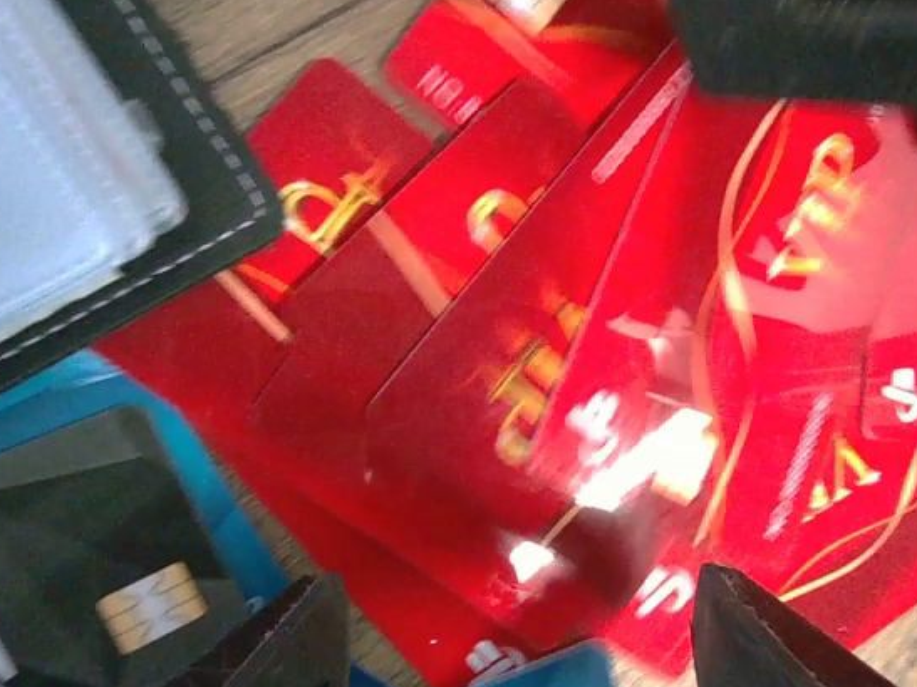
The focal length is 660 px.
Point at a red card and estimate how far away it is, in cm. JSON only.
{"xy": [575, 25], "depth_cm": 10.7}
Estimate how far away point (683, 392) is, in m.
0.113
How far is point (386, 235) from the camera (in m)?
0.098
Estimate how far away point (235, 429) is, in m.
0.093
